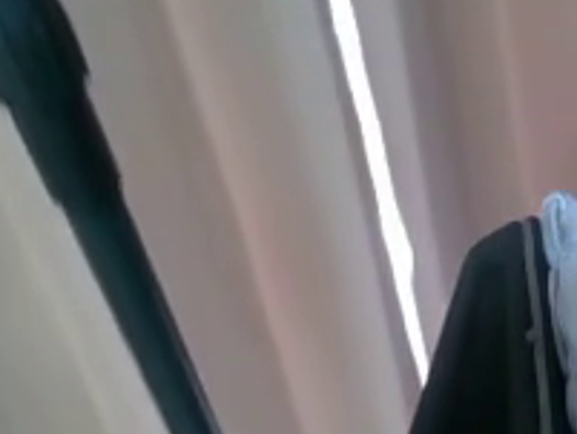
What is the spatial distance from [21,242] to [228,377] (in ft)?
0.615

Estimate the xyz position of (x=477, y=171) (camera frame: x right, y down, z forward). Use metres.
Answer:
(0.135, -0.033, 0.651)

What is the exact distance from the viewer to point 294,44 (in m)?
0.608

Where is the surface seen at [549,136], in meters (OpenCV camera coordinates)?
(0.182, -0.057, 0.635)

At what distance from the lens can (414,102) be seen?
0.614m

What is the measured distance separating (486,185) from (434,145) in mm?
56

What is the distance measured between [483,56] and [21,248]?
39.4cm

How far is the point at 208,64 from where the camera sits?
63.8cm

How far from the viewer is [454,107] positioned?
2.038 feet

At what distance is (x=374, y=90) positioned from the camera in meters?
0.618

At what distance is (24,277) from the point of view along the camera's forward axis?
0.790 m

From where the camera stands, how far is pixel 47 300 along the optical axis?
0.810 metres

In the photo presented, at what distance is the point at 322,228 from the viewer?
2.237 ft

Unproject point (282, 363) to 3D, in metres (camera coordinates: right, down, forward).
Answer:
(-0.002, 0.118, 0.765)

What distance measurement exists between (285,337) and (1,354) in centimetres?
22.4

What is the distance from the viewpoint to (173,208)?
675 millimetres
